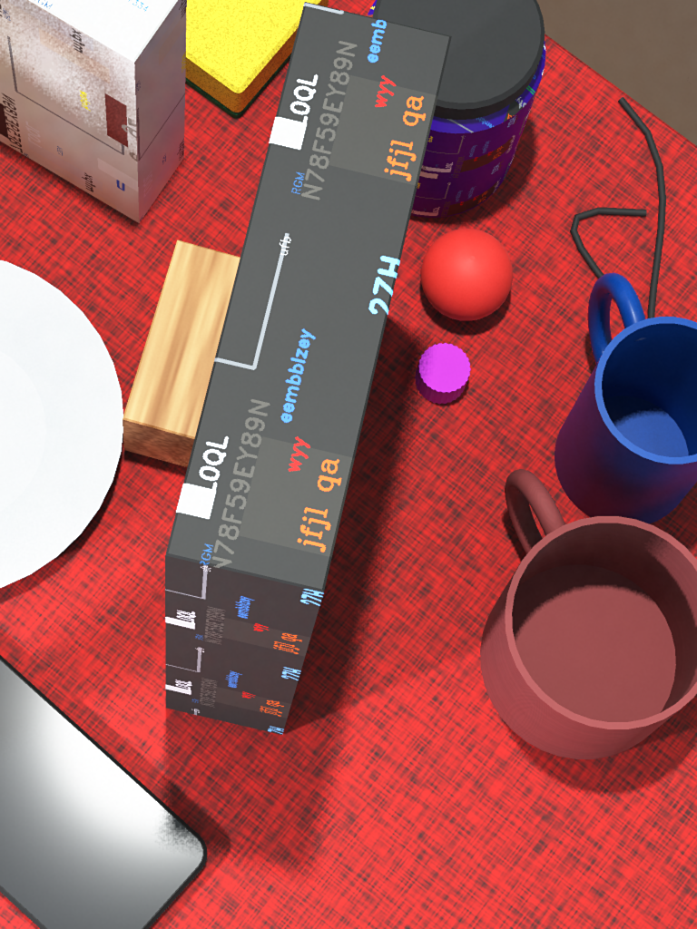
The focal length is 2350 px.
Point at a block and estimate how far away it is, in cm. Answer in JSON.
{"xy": [179, 355], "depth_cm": 104.1}
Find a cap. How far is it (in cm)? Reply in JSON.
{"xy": [442, 373], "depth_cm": 108.1}
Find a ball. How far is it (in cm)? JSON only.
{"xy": [466, 274], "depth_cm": 107.0}
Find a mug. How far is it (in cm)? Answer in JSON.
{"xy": [590, 630], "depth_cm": 106.7}
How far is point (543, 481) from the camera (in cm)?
108.9
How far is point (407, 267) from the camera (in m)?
1.113
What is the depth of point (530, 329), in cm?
110.9
